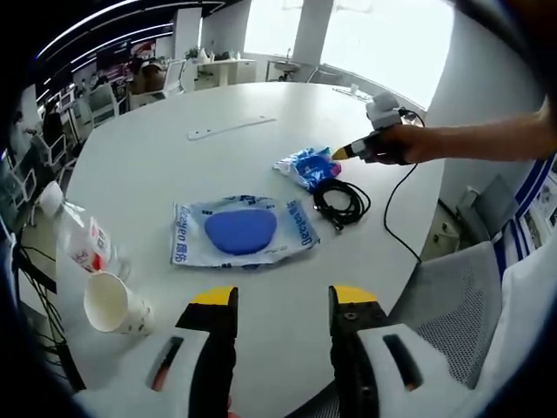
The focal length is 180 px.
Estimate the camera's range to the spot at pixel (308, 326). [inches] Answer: 7.5
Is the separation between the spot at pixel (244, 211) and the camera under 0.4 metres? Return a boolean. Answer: true
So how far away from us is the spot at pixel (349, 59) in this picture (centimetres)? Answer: 188.0
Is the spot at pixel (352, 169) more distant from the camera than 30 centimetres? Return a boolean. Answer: true
